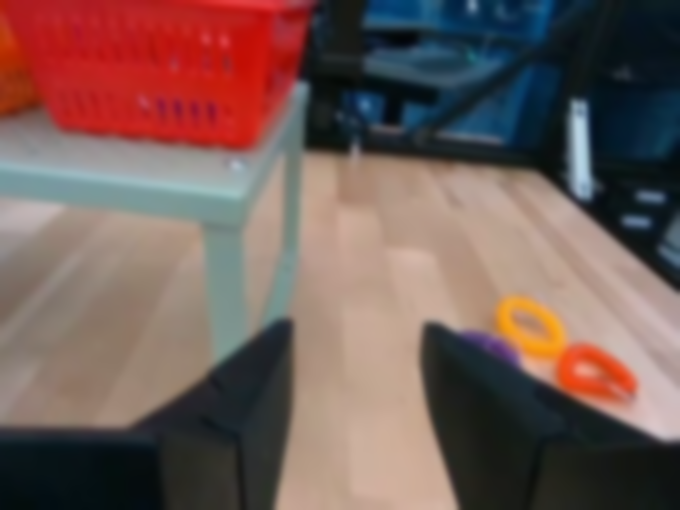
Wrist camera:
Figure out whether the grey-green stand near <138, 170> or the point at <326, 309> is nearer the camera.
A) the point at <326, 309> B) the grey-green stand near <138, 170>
B
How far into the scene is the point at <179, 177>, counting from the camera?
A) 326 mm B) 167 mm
B
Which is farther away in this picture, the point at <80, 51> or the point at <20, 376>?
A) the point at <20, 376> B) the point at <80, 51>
A
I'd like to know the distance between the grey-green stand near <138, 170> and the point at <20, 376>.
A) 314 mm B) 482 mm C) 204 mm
C
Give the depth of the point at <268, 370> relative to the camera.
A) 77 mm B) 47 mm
A
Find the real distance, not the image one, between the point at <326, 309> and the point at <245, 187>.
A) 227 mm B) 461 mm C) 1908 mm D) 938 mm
A
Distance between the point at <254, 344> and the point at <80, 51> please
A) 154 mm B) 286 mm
A
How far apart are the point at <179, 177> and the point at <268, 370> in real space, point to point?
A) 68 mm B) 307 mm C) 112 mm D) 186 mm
C
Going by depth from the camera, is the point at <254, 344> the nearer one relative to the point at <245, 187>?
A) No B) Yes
B
